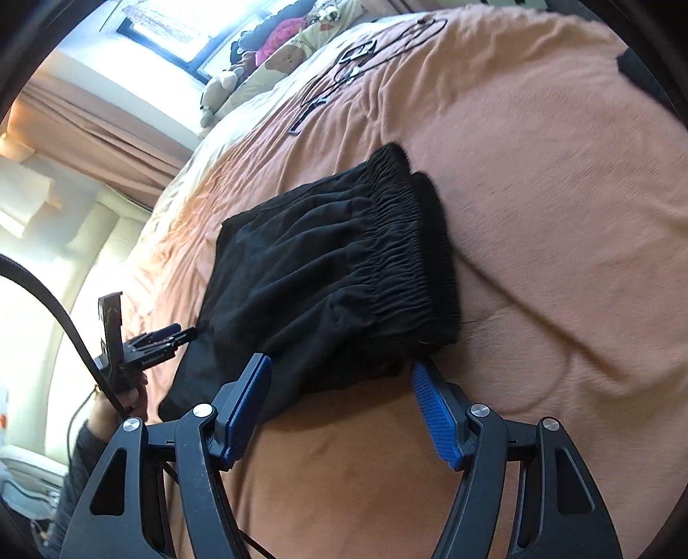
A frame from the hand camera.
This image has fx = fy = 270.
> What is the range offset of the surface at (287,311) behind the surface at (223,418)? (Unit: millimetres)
about 78 millimetres
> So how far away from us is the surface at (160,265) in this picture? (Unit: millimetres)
about 678 millimetres
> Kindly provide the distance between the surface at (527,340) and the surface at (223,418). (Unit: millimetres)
about 120 millimetres
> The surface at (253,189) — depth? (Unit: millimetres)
about 375 millimetres
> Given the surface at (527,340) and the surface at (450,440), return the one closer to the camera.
the surface at (450,440)
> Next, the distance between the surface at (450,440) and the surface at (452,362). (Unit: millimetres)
about 55 millimetres
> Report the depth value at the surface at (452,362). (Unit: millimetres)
about 120 millimetres
